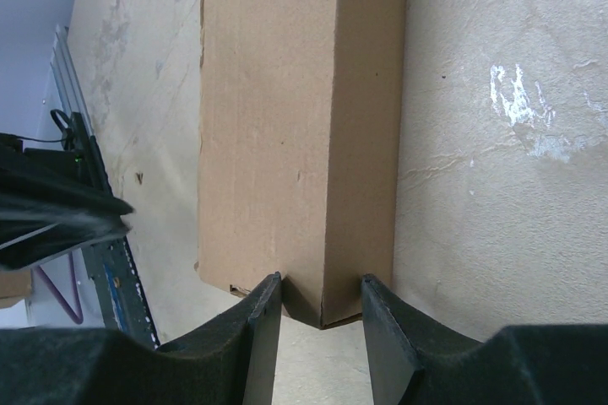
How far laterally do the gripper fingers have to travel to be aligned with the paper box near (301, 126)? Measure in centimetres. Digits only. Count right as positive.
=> -0.8
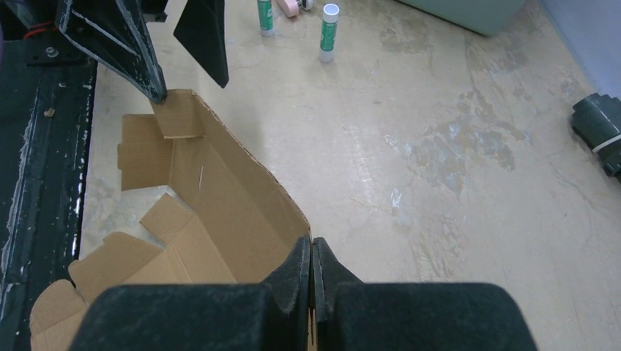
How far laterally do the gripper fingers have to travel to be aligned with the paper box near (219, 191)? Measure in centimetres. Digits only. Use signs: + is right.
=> -8.5
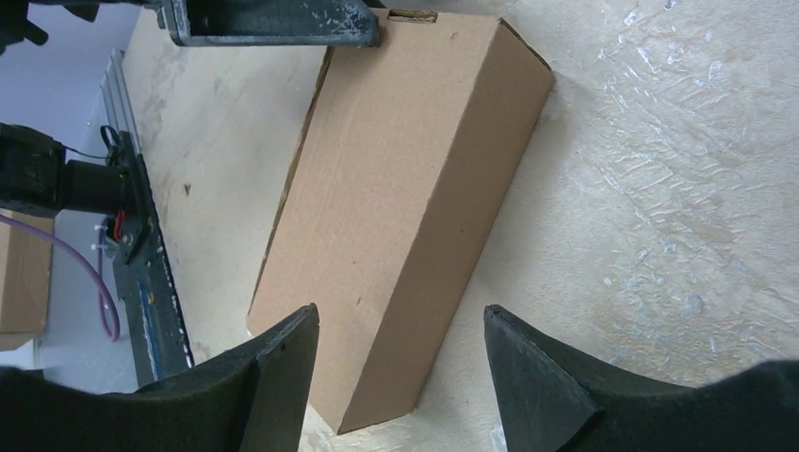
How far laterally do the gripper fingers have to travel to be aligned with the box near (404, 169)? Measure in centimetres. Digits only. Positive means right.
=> +0.1
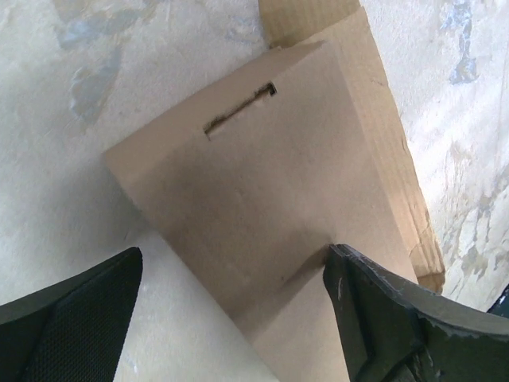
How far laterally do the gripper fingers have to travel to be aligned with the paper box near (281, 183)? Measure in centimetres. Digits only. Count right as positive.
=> +1.7
